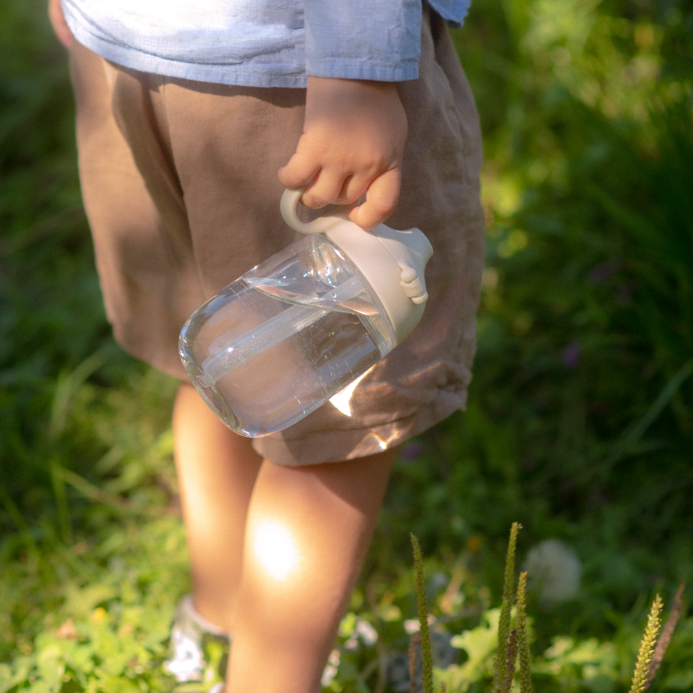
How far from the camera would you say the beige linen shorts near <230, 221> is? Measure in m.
roughly 0.583 m
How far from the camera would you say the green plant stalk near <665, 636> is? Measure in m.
roughly 0.617 m
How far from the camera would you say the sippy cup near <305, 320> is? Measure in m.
roughly 0.616 m
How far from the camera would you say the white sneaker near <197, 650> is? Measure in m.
roughly 0.745 m
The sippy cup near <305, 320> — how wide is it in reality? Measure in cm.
roughly 7.9 cm
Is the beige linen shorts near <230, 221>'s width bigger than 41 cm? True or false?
false
